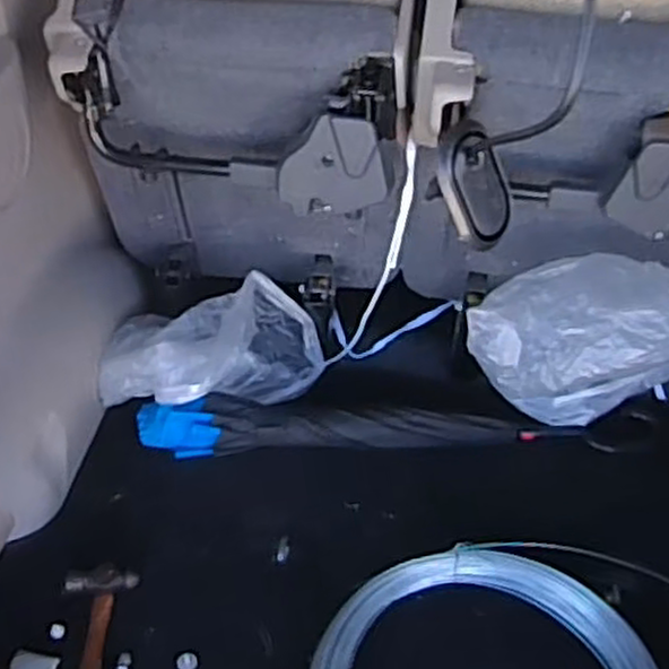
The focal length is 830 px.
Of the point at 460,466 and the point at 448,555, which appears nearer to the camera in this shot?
the point at 448,555

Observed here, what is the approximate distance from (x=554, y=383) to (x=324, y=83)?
51.4 centimetres

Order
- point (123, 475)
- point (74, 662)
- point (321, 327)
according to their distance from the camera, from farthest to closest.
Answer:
point (321, 327), point (123, 475), point (74, 662)

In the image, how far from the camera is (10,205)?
3.773 feet

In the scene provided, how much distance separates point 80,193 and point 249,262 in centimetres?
29.4

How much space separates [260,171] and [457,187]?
83.2cm

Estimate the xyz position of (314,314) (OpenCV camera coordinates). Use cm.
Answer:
(-3.3, -3.2, 140.0)

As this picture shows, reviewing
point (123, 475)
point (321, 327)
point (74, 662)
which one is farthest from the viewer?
point (321, 327)

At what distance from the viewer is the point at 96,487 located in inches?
48.27

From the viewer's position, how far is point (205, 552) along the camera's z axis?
3.890 feet

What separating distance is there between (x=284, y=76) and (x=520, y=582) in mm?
733

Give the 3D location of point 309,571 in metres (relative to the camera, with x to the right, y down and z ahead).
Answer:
(-0.036, 0.333, 1.146)

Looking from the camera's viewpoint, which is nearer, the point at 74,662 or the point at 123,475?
the point at 74,662

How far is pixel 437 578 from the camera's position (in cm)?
107.9

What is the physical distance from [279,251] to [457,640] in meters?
0.71

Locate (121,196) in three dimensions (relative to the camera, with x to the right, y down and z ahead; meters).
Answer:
(-0.356, -0.229, 1.392)

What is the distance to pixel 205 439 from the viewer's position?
1.26m

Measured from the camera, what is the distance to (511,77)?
1053mm

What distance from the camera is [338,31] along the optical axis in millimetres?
1059

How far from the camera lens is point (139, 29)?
110.5 cm

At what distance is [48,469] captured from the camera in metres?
1.18

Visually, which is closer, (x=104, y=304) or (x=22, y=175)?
(x=22, y=175)

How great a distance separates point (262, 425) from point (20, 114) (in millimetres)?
560
